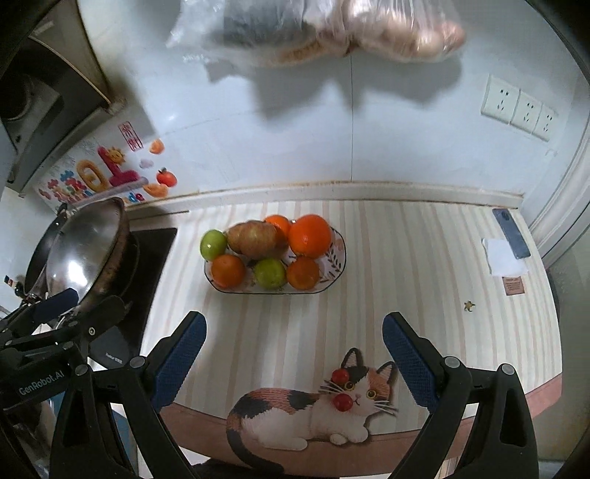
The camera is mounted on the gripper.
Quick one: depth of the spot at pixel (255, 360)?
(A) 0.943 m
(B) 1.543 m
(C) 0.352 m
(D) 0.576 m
C
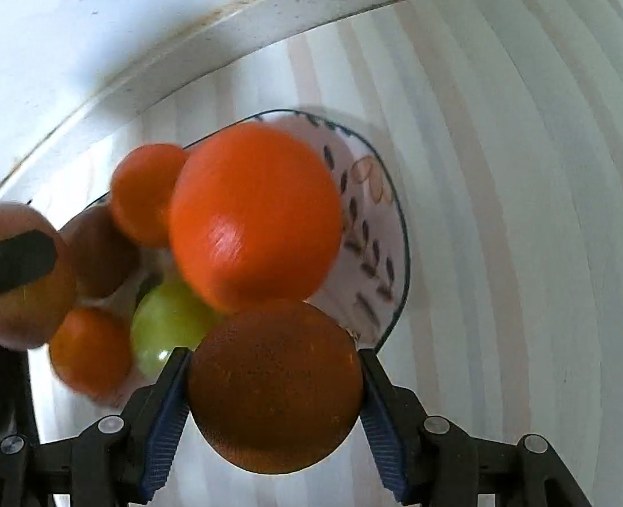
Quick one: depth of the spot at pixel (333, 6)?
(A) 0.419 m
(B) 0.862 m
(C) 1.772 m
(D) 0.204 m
D
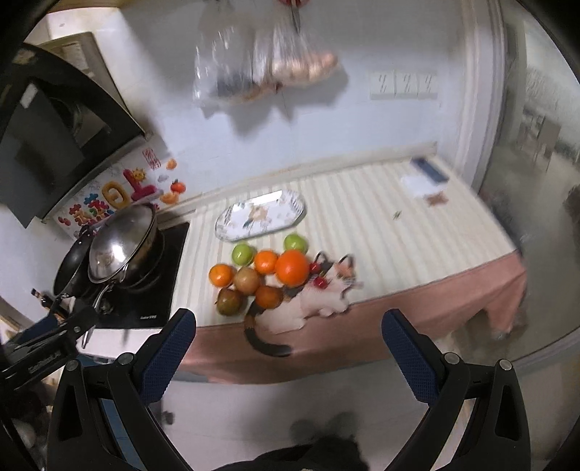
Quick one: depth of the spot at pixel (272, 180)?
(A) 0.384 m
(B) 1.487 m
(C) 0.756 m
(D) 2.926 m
C
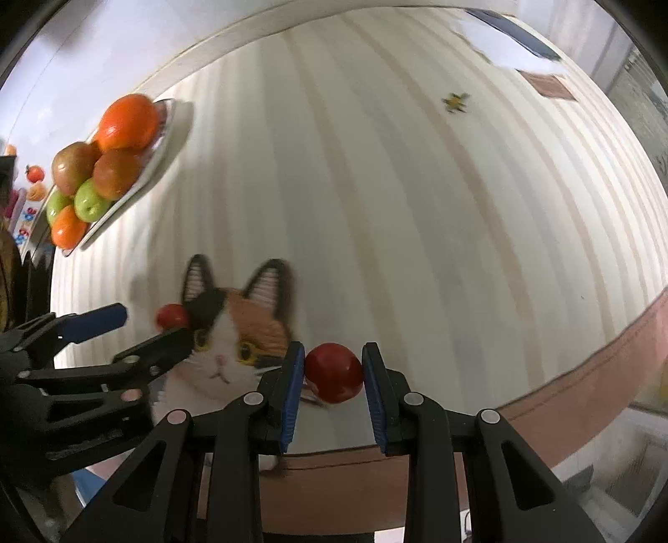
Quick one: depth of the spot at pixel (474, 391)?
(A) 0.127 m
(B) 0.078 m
A
